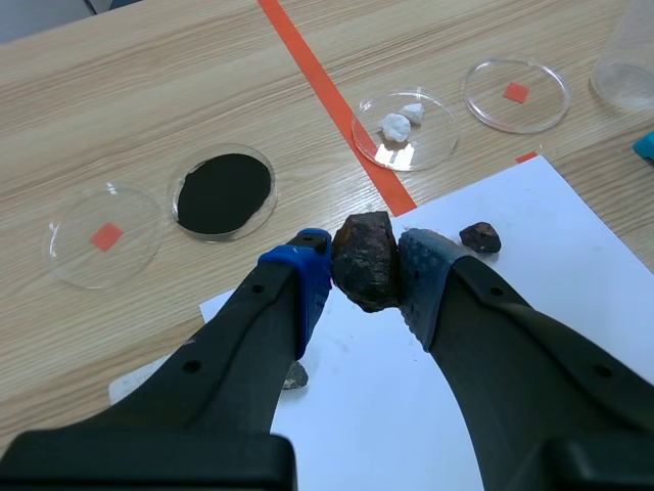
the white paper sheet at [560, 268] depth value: 29 centimeters
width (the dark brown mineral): 2 centimeters
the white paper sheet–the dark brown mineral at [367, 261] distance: 22 centimeters
